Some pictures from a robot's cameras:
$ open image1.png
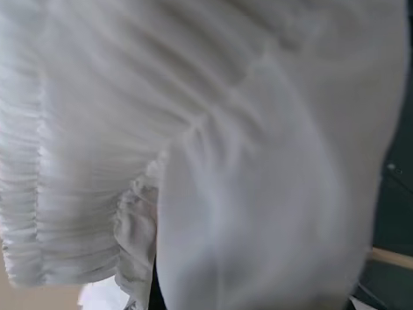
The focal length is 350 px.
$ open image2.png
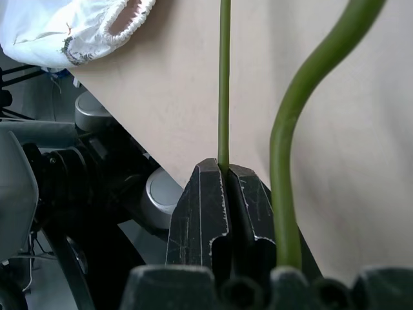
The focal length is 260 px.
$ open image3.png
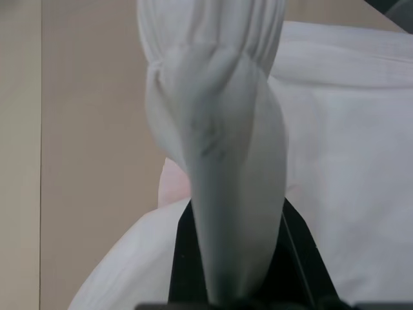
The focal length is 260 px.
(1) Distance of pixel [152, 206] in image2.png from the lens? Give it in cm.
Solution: About 35cm
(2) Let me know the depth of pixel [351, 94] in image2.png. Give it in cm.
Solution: About 12cm
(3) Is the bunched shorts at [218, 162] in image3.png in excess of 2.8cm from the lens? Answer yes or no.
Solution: Yes
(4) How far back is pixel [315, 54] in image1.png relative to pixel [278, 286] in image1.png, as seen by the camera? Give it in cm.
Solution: About 3cm
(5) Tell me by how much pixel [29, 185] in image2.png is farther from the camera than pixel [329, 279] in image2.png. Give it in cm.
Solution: About 22cm
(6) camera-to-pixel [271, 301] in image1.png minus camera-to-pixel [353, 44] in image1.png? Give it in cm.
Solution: About -4cm
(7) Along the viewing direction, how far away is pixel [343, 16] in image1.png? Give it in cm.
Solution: About 14cm
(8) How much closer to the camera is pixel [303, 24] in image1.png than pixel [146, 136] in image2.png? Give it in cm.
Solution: 7cm
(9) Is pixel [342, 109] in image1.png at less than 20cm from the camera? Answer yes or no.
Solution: Yes
